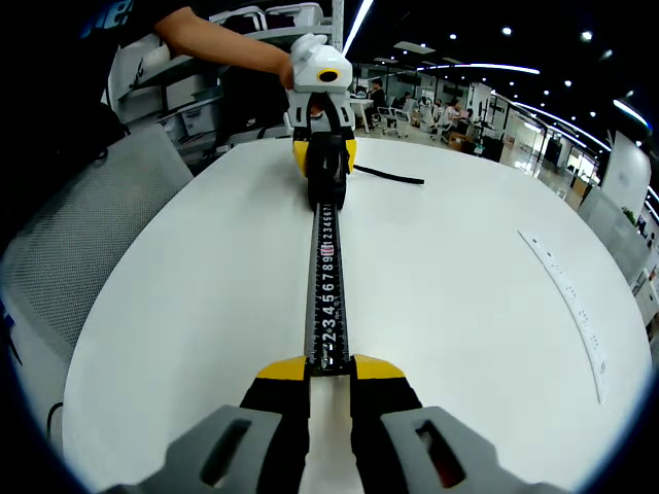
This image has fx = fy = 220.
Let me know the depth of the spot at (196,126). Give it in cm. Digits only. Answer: 105.7
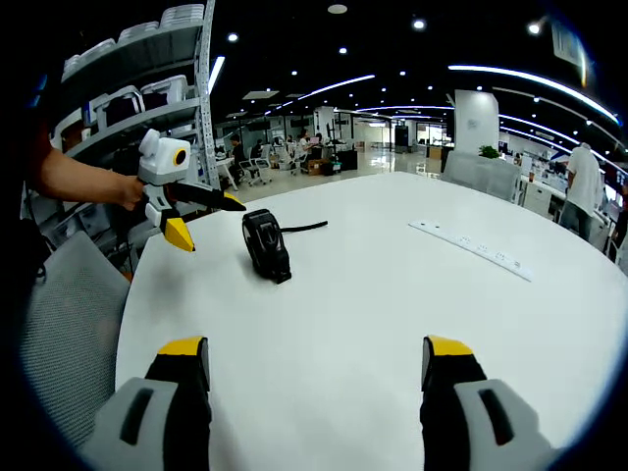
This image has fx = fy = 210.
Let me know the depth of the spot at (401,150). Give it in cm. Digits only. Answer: 517.4
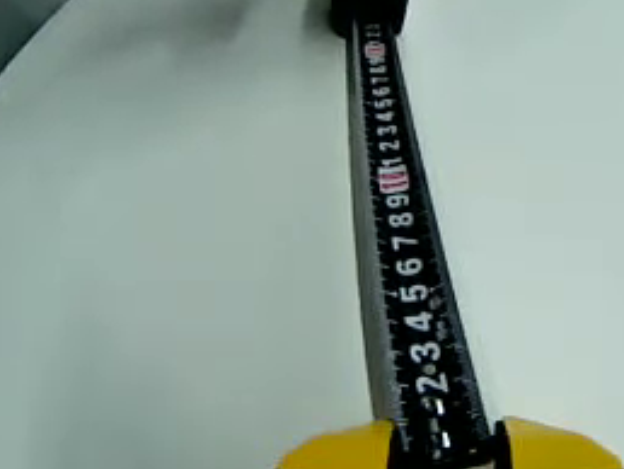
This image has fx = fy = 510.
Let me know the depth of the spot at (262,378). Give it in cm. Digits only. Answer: 15.6
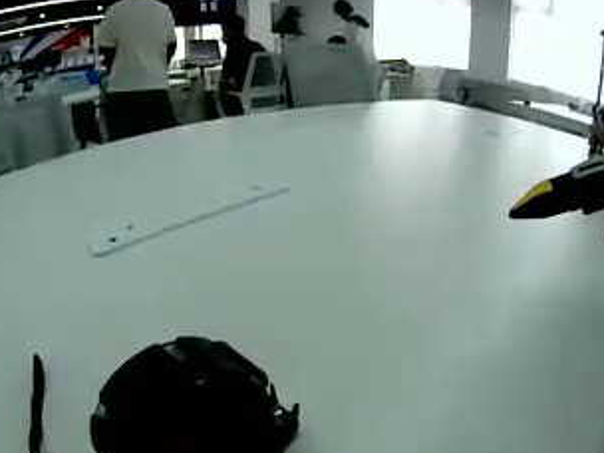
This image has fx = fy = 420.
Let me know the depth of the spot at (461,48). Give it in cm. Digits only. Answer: 516.0
